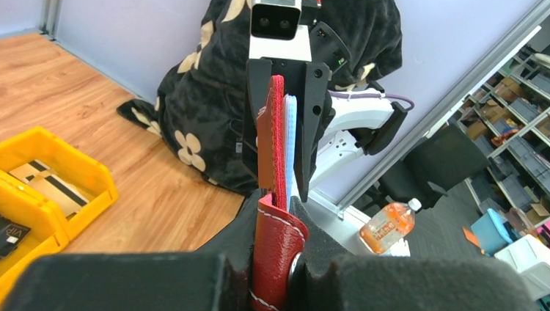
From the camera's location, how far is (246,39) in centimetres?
62.3

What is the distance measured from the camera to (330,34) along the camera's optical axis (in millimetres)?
347

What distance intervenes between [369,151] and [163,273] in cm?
62.4

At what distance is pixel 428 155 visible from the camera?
2634 millimetres

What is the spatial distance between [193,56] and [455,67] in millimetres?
637

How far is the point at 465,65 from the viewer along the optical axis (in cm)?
75.3

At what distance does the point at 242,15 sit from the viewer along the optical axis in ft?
2.033

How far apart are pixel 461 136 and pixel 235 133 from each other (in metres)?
2.504

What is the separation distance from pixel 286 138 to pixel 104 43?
39.10 inches

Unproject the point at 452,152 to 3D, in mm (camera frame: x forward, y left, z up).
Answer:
(2523, -1437, 21)

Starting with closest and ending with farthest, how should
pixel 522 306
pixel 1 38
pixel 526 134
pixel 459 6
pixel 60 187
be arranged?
1. pixel 522 306
2. pixel 60 187
3. pixel 459 6
4. pixel 1 38
5. pixel 526 134

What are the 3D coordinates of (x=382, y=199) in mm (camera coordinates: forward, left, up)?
(2611, -895, -369)

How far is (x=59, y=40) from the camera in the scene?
93.2cm

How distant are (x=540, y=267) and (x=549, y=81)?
3.352 metres

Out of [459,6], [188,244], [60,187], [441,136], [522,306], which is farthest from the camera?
[441,136]

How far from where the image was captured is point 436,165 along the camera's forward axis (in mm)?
2525

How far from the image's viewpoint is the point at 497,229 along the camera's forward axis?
11.687ft

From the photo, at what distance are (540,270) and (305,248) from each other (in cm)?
393.2

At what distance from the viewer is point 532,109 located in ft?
15.416

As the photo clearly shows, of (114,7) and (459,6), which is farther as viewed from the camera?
(114,7)

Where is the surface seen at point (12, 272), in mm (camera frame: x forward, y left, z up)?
(421, 347, -155)

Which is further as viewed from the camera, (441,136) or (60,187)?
(441,136)
